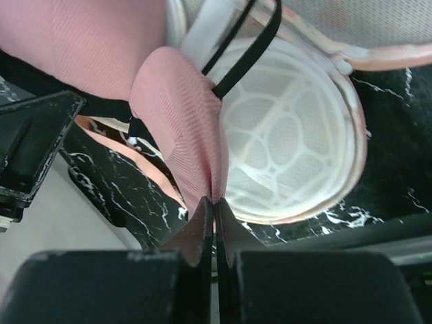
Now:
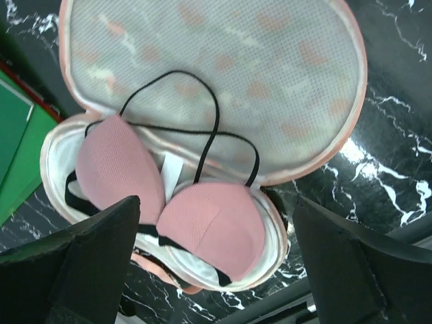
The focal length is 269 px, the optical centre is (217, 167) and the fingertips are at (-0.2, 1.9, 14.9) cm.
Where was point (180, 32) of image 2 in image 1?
out of view
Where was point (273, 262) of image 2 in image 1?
[332, 193]
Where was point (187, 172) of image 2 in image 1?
[247, 31]
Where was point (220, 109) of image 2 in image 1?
out of view
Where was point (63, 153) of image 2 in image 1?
out of view
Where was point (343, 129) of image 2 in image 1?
out of view
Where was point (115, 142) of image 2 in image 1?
out of view
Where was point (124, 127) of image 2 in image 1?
out of view
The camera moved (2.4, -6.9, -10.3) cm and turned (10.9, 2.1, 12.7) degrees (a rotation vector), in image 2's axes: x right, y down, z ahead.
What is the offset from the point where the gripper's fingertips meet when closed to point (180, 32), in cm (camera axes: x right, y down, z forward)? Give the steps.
Match in image 1: out of view, so can't triangulate
Depth by eye ≈ 25.9 cm
Right of the camera = (x - centre x) * depth / focal length = (180 - 217) * 25.9 / 269 = -3.6 cm
Down from the camera = (y - centre y) * depth / focal length = (32 - 167) * 25.9 / 269 = -13.0 cm
Offset = (right, down, depth) - fingertips = (-3.6, -13.0, 25.9) - (-0.2, 1.9, 14.9) = (-3.4, -14.9, 11.0) cm
Between the fingers? no
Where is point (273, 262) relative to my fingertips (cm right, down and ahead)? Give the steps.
Match in image 1: (332, 193)
Lens distortion: small
Without the rotation = (332, 193) rotated by (-10.9, -2.1, -12.7) degrees = (332, 219)
Disparity in x = 332 - 273 = 59 px
Pixels from centre = 332 - 217 = 115 px
Depth = (focal length * move right - pixels from centre * move ahead) / disparity = (269 * 2.4 - 115 * (-10.3)) / 59 = (645.6 - (-1184.5)) / 59 = 1830.1 / 59 = 31.0 cm
Right of the camera ≈ 6.5 cm
Down from the camera ≈ 11.1 cm
Offset = (right, down, depth) - fingertips = (6.5, 11.1, 31.0) - (-0.2, 1.9, 14.9) = (6.7, 9.2, 16.1) cm
Between the fingers? no
